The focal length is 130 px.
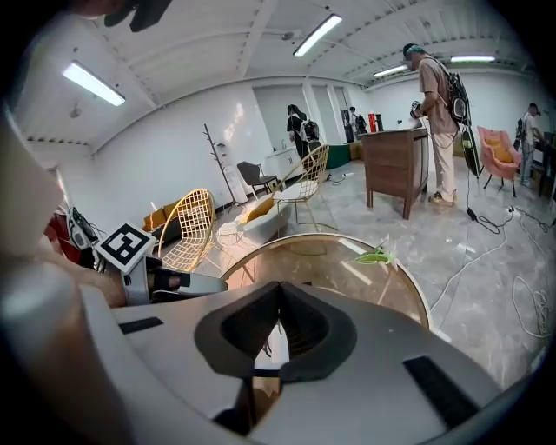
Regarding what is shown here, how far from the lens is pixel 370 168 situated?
3.479 ft

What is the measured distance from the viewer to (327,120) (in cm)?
340.2

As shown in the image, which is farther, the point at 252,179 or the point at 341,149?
the point at 341,149

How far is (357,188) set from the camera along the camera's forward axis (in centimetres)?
178.8

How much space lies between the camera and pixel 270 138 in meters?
3.03

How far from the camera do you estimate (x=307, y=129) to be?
2196mm

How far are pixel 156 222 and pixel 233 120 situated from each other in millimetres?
2937

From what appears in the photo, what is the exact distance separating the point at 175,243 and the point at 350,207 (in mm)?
2783

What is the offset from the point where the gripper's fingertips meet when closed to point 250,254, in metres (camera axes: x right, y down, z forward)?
(-0.107, 0.092, 0.426)

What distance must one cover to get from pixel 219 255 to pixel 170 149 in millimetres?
2712

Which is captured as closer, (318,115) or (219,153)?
(219,153)

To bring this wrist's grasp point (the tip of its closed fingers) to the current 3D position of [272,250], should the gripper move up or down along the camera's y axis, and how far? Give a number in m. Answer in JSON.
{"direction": "down", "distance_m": 0.079}

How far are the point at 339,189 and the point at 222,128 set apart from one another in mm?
2776

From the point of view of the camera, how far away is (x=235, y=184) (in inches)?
110.64

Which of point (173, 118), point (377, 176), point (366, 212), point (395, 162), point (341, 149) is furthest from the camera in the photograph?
point (341, 149)

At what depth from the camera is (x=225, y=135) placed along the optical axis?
258.4 centimetres

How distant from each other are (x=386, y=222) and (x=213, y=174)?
10.504ft

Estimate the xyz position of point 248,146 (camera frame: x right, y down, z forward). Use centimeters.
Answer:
(-68.5, -172.0, 285.3)

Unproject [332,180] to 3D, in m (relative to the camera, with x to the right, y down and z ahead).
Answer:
(1.070, -0.769, 2.442)

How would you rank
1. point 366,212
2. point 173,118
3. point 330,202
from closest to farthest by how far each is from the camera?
point 366,212 < point 330,202 < point 173,118

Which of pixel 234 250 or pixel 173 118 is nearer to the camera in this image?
pixel 234 250

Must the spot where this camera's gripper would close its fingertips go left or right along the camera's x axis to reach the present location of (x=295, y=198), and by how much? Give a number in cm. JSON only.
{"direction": "right", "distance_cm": 12.1}

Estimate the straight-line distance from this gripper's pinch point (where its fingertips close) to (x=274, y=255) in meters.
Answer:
0.45

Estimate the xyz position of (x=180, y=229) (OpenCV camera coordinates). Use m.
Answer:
(-1.864, 0.185, 2.188)

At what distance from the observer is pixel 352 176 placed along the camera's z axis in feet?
7.64

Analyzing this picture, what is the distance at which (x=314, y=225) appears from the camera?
136.2cm

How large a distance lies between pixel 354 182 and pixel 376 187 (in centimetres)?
106.5
